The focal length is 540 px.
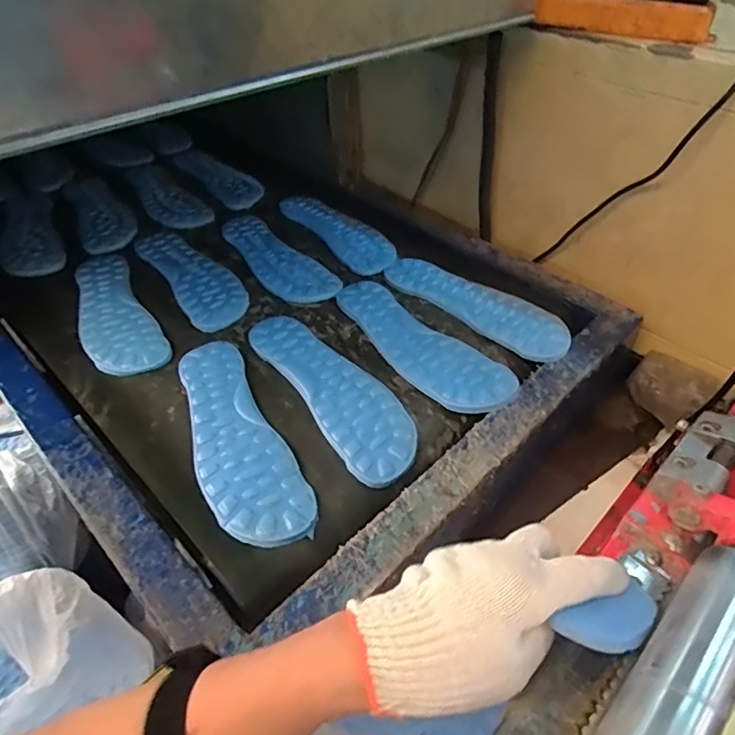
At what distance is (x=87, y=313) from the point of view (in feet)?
2.166

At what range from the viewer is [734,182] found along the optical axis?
527mm

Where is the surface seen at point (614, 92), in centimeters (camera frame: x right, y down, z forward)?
(27.1, -30.2, 57.3)

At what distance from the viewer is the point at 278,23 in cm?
39.9

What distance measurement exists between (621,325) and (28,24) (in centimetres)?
62.3

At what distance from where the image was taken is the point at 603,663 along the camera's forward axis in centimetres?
28.6

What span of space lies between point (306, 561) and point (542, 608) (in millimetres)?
221

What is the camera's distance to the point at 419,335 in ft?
2.006

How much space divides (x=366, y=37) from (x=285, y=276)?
0.326 meters

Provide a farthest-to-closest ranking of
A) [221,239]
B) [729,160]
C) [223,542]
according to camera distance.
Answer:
[221,239] → [729,160] → [223,542]

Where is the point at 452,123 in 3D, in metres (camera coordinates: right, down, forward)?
(0.119, -0.342, 0.739)

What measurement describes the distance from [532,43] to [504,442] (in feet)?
1.499

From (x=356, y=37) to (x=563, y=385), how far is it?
382mm

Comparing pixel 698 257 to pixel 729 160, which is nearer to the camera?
pixel 729 160

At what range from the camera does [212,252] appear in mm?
767

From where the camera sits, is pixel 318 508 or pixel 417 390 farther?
pixel 417 390

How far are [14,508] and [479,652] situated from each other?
2.684ft

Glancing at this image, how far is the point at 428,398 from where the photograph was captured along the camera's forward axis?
22.33 inches

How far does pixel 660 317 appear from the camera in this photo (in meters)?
0.650

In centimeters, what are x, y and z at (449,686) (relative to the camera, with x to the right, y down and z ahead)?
(3.7, 14.5, 24.6)

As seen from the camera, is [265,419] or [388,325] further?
[388,325]

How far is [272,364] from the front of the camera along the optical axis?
594mm

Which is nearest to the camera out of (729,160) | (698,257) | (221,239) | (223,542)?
(223,542)
